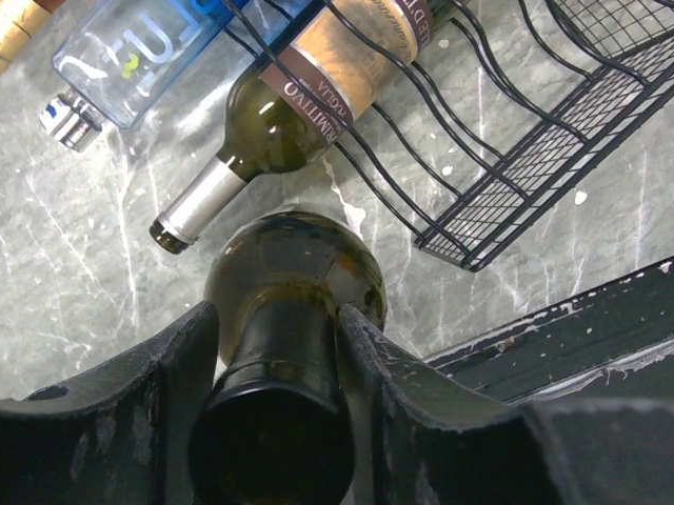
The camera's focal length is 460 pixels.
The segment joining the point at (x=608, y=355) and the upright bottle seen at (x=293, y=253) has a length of thirty-three centimetres.
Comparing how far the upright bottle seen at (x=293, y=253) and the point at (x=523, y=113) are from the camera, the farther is the point at (x=523, y=113).
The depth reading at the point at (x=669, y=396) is thirty-nine centimetres.
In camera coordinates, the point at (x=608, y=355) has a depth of thirty-nine centimetres.
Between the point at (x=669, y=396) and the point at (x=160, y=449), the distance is forty-three centimetres.
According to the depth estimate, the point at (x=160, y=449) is nine centimetres from the camera.
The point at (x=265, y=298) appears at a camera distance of fifteen centimetres.
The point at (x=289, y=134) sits twenty-eight centimetres from the camera.
